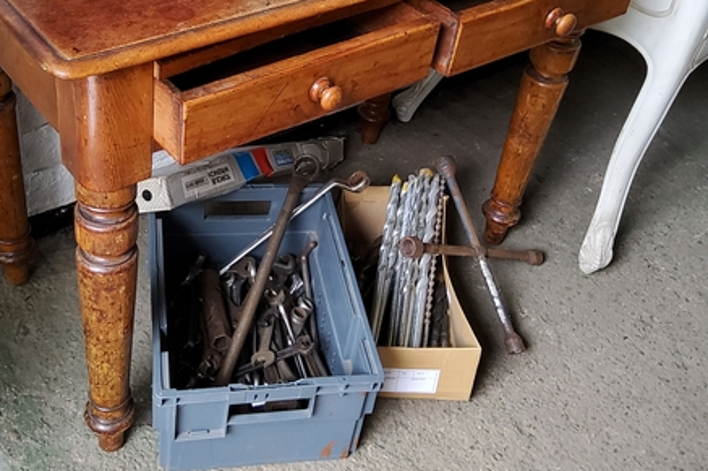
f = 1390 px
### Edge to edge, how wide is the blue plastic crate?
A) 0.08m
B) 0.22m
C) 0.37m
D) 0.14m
C) 0.37m

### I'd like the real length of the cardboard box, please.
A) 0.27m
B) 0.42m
B) 0.42m

